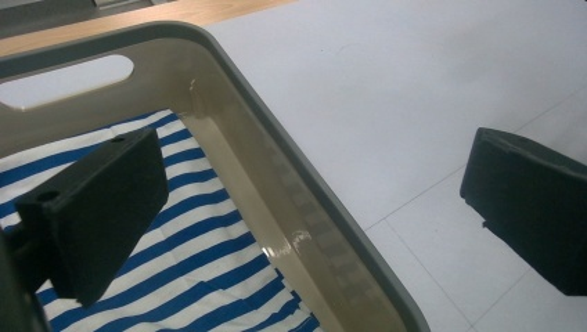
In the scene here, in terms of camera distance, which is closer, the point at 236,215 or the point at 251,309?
the point at 251,309

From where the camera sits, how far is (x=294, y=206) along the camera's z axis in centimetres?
18.7

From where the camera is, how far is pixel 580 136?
0.318 meters

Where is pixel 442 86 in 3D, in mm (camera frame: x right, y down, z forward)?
(169, -91, 340)

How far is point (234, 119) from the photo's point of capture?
8.63 inches

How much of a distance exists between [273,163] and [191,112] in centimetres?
12.3

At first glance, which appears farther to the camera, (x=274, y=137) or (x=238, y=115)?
(x=238, y=115)

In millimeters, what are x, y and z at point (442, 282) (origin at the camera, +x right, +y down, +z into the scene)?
(109, 86, 219)

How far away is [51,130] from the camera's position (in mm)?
219

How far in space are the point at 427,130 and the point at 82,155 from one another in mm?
299

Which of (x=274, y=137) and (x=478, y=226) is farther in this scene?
(x=478, y=226)

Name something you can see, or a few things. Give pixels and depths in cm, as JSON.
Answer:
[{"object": "striped cloth", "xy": [201, 263], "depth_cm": 18.2}]

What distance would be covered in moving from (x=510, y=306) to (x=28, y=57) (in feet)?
1.187

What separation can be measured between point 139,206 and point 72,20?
1.754 metres

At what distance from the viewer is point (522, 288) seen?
22.3 centimetres

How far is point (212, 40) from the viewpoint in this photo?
8.02 inches

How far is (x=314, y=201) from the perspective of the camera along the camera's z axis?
0.524ft

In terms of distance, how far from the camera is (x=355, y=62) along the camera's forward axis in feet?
1.139
